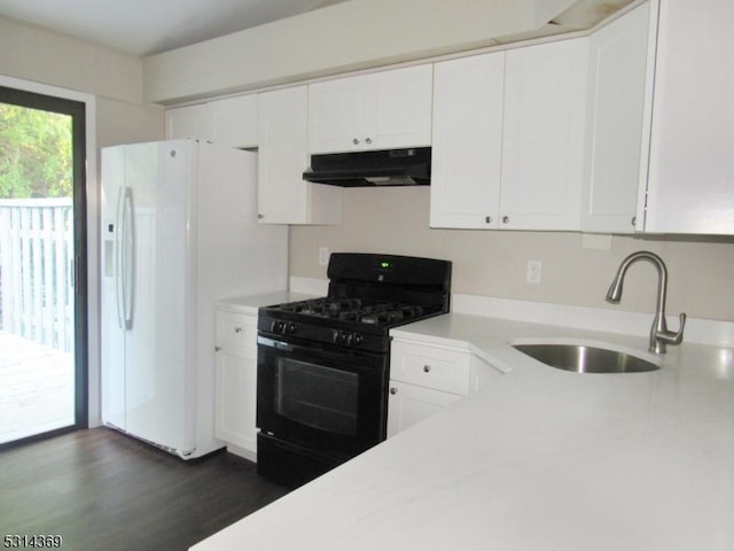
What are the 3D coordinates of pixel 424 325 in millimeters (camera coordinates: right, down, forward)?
(272, 234, 2402)

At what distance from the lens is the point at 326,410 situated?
2469mm

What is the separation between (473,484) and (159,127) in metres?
3.52

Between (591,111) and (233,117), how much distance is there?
210 cm

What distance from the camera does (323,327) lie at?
2.44m

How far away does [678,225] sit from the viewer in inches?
64.4

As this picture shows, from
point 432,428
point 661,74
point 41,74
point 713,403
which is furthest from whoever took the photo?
point 41,74

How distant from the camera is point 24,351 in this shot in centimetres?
321

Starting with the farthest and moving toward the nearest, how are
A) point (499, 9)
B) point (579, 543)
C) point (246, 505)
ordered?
point (246, 505) → point (499, 9) → point (579, 543)

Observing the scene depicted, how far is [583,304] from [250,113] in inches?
85.6

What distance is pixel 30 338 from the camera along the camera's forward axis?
3.22 m

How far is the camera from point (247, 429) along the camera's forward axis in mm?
2893

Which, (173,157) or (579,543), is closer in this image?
(579,543)

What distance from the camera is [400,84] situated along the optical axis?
2.52 metres

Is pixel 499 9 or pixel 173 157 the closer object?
pixel 499 9

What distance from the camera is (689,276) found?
2.18 metres

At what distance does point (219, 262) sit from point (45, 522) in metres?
1.49

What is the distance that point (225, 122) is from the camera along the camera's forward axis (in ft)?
10.6

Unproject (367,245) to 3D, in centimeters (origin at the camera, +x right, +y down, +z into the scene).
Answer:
(0, -18, 309)

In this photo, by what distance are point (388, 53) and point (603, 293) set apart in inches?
59.4

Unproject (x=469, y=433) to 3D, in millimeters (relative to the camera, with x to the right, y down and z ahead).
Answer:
(220, 338, 1100)

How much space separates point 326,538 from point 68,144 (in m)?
3.36

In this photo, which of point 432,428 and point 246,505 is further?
point 246,505
